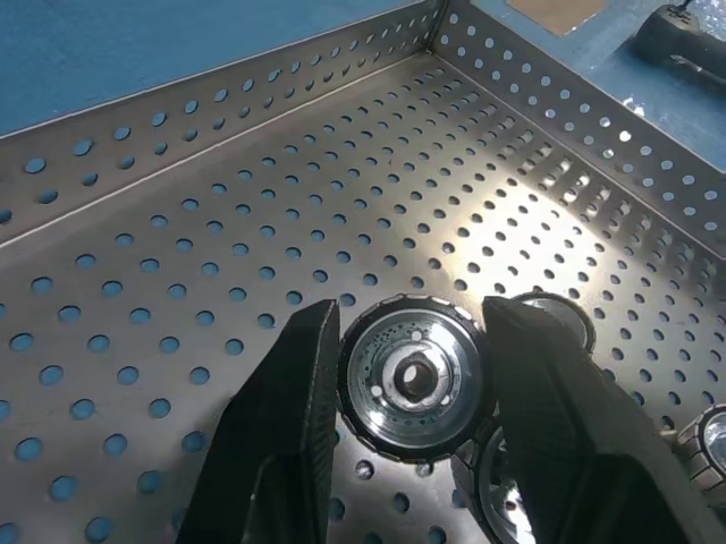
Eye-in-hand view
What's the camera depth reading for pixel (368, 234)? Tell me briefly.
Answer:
Maybe 19.8 cm.
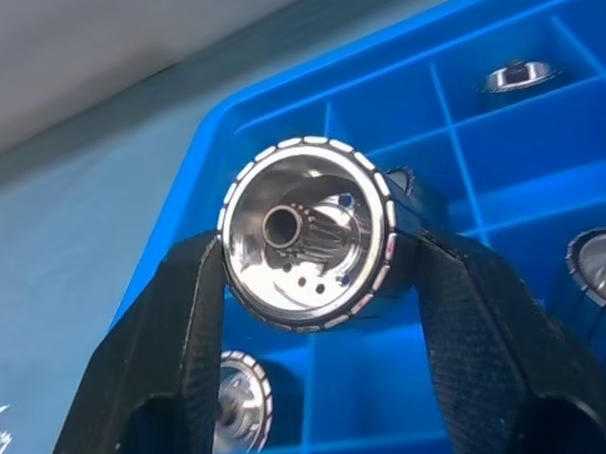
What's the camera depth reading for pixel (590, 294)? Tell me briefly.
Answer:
Maybe 12.3 cm.
